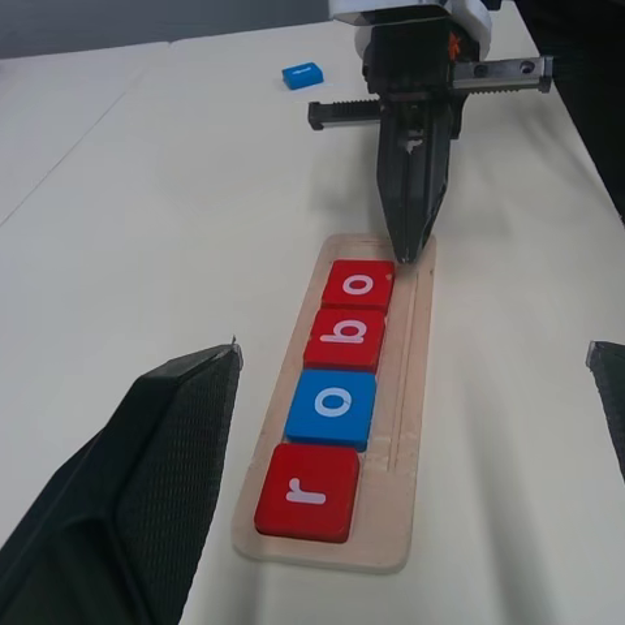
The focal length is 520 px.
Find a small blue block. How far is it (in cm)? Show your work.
Location: (330, 413)
Opposite edges: (292, 402), (371, 413)
Apparent span = √((371 - 292)² + (413 - 402)²) = 80 px
Actual span ≈ 3.0 cm
Distance from the camera = focal length × actual span / apparent span = 520 × 3.0 / 80 = 19.5 cm
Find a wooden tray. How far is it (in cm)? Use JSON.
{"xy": [376, 547], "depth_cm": 15.9}
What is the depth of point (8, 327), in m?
0.26
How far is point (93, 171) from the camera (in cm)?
37.2
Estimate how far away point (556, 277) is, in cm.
24.3
